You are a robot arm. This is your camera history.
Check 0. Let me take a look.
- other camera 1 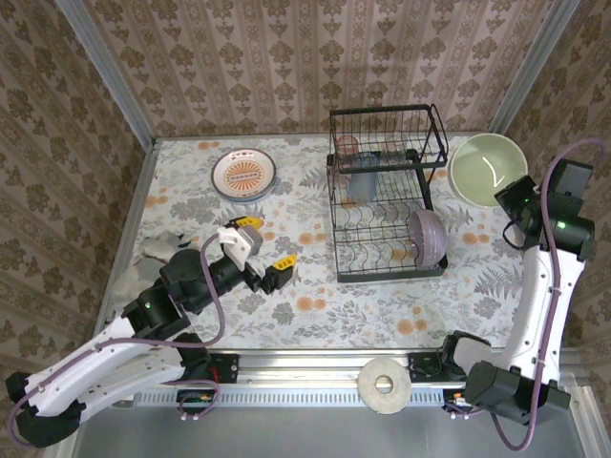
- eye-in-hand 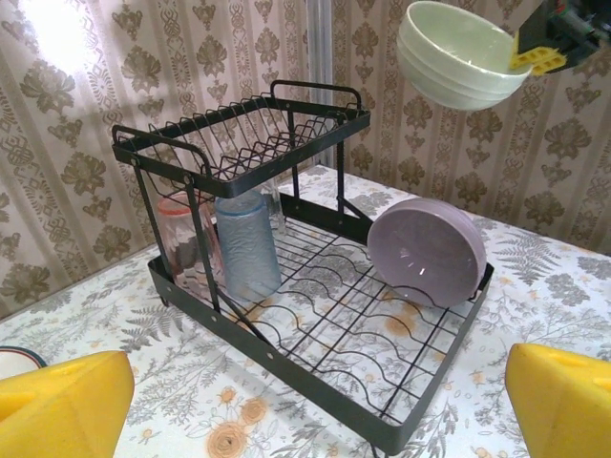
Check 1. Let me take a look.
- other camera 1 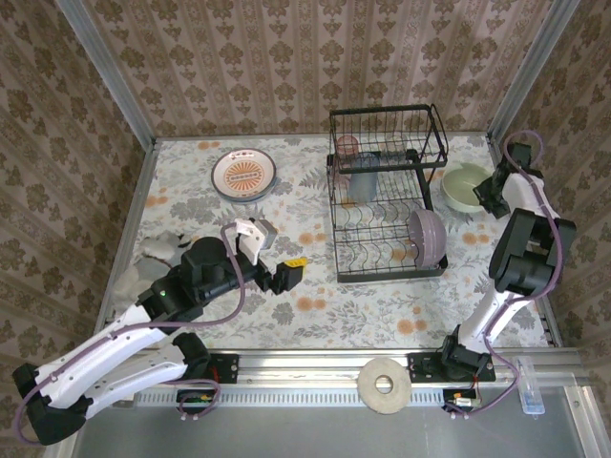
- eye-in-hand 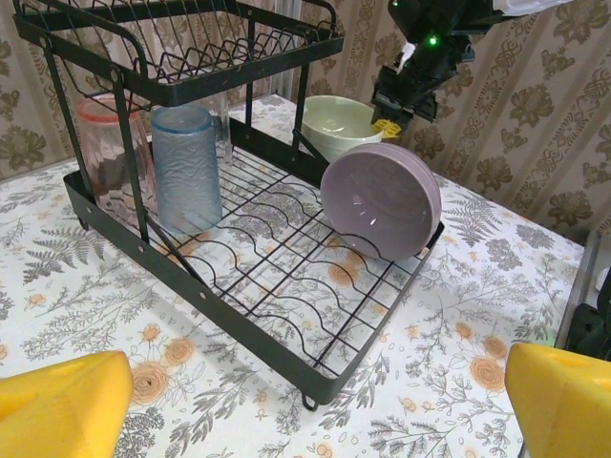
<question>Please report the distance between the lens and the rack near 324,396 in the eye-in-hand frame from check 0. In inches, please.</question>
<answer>About 14 inches from the camera.</answer>
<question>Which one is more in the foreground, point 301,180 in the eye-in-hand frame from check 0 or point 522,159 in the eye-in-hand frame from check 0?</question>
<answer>Point 522,159 in the eye-in-hand frame from check 0 is in front.</answer>
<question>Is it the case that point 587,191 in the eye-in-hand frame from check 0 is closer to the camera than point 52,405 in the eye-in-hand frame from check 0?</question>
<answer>Nope</answer>
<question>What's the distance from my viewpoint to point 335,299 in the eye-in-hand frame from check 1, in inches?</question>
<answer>That's 18 inches.</answer>
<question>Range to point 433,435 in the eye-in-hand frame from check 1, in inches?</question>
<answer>The camera is 14 inches from point 433,435 in the eye-in-hand frame from check 1.</answer>
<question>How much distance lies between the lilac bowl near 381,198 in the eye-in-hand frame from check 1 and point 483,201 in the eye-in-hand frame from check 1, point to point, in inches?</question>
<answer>About 11 inches apart.</answer>
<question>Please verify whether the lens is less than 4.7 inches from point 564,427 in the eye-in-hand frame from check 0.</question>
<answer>Yep</answer>
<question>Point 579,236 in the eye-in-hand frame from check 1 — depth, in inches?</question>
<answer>Depth: 26 inches.</answer>
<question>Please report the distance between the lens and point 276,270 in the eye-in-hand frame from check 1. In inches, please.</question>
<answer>I'd say 19 inches.</answer>
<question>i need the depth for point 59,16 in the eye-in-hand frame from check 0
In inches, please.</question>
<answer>It's 20 inches away.</answer>
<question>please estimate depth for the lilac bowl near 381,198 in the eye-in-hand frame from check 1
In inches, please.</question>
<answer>Maybe 19 inches.</answer>
